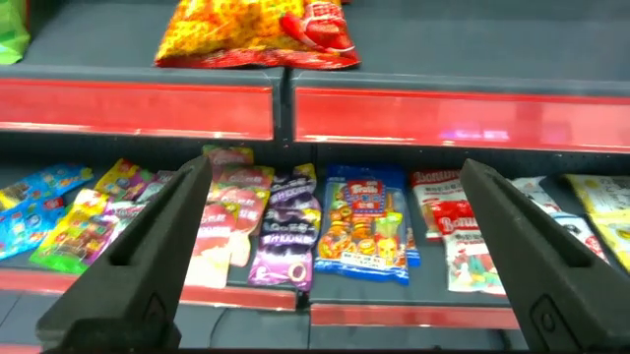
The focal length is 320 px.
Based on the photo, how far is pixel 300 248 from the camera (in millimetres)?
556

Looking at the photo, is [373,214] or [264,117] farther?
[373,214]

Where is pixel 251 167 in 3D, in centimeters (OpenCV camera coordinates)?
(-13.2, -3.9, 66.6)

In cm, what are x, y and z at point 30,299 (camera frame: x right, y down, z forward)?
(-76.3, 29.6, 87.6)

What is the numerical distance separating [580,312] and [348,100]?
185 mm

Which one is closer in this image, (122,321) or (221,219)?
(122,321)

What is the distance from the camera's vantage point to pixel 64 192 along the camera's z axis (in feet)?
2.112

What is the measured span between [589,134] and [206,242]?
1.694ft

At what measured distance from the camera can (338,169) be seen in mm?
635

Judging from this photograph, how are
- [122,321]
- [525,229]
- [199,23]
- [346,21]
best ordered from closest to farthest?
1. [122,321]
2. [525,229]
3. [199,23]
4. [346,21]

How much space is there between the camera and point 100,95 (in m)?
0.245

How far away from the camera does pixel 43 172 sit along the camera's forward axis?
65.7 centimetres

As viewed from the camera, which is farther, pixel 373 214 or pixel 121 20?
pixel 373 214

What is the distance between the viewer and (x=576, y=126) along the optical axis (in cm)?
23.2

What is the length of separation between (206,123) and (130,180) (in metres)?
0.495

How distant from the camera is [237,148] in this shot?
667 millimetres

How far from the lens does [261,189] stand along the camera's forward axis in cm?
62.8

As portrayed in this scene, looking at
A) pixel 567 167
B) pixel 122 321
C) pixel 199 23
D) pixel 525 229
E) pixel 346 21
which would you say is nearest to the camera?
pixel 122 321

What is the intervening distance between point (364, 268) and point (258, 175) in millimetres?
278

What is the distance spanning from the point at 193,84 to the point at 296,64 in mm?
77

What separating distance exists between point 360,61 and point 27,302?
42.73 inches

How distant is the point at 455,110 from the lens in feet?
0.756

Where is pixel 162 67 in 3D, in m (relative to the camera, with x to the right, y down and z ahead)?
(-0.114, -0.089, 0.241)
